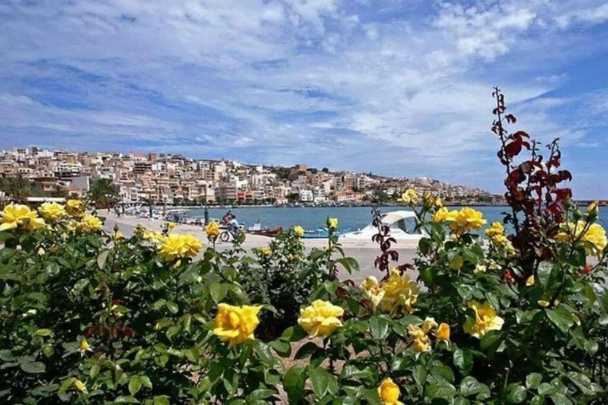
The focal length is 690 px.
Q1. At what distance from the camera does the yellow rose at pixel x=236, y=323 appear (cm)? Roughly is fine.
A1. around 124 cm

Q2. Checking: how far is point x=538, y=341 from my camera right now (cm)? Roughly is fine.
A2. around 128 cm

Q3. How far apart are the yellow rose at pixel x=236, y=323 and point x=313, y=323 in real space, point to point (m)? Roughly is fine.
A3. around 0.14 m

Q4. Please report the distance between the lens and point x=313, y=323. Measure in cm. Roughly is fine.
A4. around 125 cm

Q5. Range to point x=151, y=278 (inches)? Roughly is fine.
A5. around 53 in

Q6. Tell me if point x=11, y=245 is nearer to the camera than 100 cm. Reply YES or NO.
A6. NO

